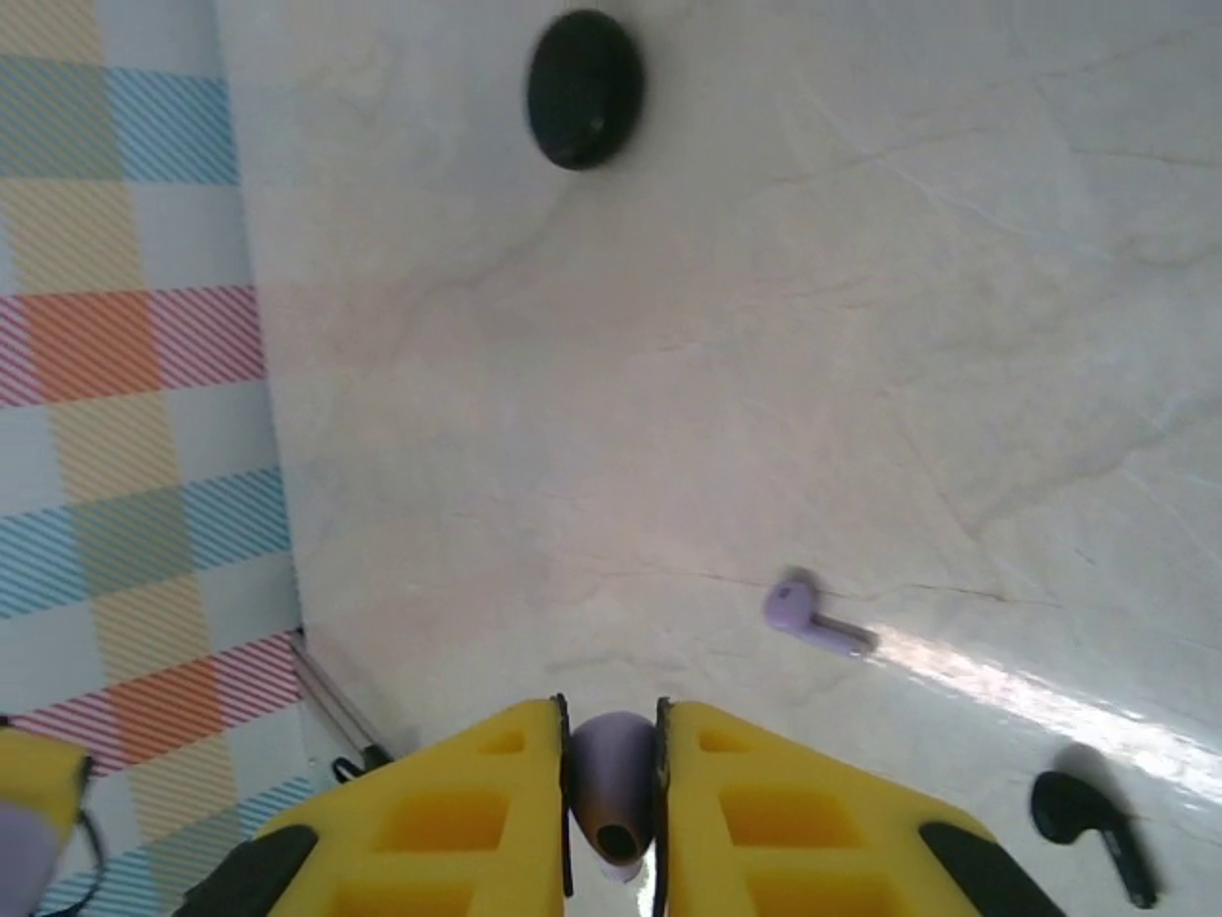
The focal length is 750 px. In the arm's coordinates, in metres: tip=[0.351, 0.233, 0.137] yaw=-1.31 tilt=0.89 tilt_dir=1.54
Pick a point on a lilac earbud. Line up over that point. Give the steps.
Lilac earbud: pixel (613, 788)
Spot straight below the gripper: (1036, 522)
Error right in the picture: about 0.008 m (as if seen from straight overhead; perspective puts the point's pixel left of the landing spot)
Error up in the picture: about 0.001 m
Picture right, in the arm's axes = (cos(yaw), sin(yaw)) = (cos(-1.31), sin(-1.31)) = (0.258, -0.966)
Picture up, in the arm's axes = (-sin(yaw), cos(yaw)) = (0.966, 0.258)
Move = error right * picture right + error up * picture up = 0.008 * (0.258, -0.966) + 0.001 * (0.966, 0.258) = (0.003, -0.007) m
New position = tip + move = (0.351, 0.233) + (0.003, -0.007) = (0.354, 0.226) m
Distance to move = sqrt(0.003^2 + (-0.007)^2) = 0.008 m
Lined up before moving (within 0.02 m)? 0.008 < 0.02, so yes
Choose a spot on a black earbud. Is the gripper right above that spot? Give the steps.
Black earbud: pixel (1089, 822)
Spot straight below the gripper: (1036, 522)
Error right in the picture: about 0.021 m
Error up in the picture: about -0.067 m
Picture right, in the arm's axes = (cos(yaw), sin(yaw)) = (cos(-1.31), sin(-1.31)) = (0.258, -0.966)
Picture up, in the arm's axes = (-sin(yaw), cos(yaw)) = (0.966, 0.258)
Move = error right * picture right + error up * picture up = 0.021 * (0.258, -0.966) + (-0.067) * (0.966, 0.258) = (-0.059, -0.038) m
New position = tip + move = (0.351, 0.233) + (-0.059, -0.038) = (0.292, 0.195) m
Distance to move = sqrt((-0.059)^2 + (-0.038)^2) = 0.070 m
Lined up (within 0.02 m)? 0.070 >= 0.02, so no
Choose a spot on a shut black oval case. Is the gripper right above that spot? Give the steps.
Shut black oval case: pixel (583, 86)
Spot straight below the gripper: (1036, 522)
Error right in the picture: about -0.143 m
Error up in the picture: about 0.117 m
Picture right, in the arm's axes = (cos(yaw), sin(yaw)) = (cos(-1.31), sin(-1.31)) = (0.258, -0.966)
Picture up, in the arm's axes = (-sin(yaw), cos(yaw)) = (0.966, 0.258)
Move = error right * picture right + error up * picture up = -0.143 * (0.258, -0.966) + 0.117 * (0.966, 0.258) = (0.076, 0.168) m
New position = tip + move = (0.351, 0.233) + (0.076, 0.168) = (0.427, 0.401) m
Distance to move = sqrt(0.076^2 + 0.168^2) = 0.184 m
Lined up (within 0.02 m)? 0.184 >= 0.02, so no
